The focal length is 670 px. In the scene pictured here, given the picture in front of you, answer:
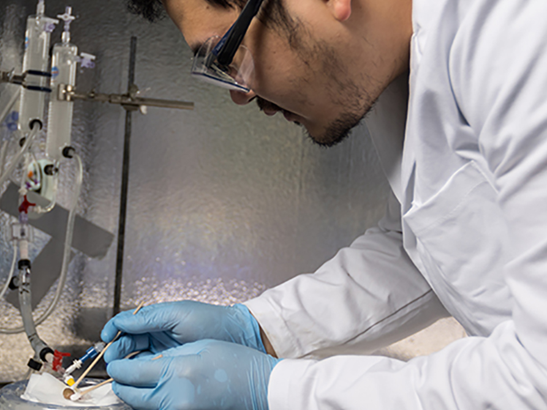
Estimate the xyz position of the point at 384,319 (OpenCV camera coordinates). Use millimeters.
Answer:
(228, 237, 1393)

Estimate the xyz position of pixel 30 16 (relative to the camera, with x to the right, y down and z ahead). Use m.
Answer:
(-0.80, -0.62, 2.20)

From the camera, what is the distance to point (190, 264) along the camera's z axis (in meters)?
2.54

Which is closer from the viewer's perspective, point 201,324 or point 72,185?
point 201,324

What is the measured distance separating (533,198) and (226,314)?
0.78 metres

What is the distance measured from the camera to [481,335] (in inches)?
42.8

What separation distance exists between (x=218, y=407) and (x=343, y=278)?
0.55 m

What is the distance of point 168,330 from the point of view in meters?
1.31

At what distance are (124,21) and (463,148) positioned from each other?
180cm

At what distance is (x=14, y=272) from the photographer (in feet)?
6.78

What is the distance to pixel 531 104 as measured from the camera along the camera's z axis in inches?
26.7

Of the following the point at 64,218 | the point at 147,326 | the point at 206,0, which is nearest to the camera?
the point at 206,0

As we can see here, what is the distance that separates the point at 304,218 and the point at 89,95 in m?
1.01

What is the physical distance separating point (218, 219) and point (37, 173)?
31.0 inches

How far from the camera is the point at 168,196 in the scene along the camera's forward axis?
98.4 inches

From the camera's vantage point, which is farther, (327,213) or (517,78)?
(327,213)

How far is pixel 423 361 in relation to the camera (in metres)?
0.83

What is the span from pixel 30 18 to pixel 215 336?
3.95 feet

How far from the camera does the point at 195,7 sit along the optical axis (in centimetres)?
101

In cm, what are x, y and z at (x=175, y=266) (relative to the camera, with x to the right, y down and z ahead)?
(-37, 23, 252)

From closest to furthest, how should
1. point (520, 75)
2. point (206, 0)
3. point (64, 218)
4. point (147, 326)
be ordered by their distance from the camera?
point (520, 75) → point (206, 0) → point (147, 326) → point (64, 218)

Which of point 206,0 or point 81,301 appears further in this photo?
point 81,301

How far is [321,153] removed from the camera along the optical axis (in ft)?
8.95
